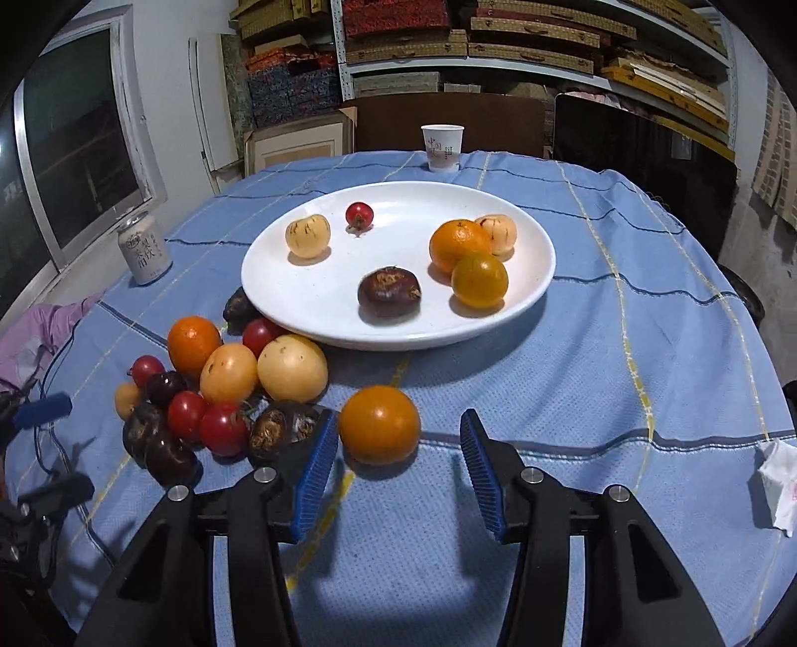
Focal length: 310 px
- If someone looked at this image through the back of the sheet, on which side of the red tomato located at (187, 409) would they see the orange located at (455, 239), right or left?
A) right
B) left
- B)
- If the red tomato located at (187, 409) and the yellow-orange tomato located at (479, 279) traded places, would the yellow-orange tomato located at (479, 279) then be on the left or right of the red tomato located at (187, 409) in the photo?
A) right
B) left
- B)
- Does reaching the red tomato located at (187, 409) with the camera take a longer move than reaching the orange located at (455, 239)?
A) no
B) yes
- A)
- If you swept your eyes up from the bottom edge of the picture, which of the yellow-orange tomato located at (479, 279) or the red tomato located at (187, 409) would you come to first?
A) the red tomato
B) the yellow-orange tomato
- A)
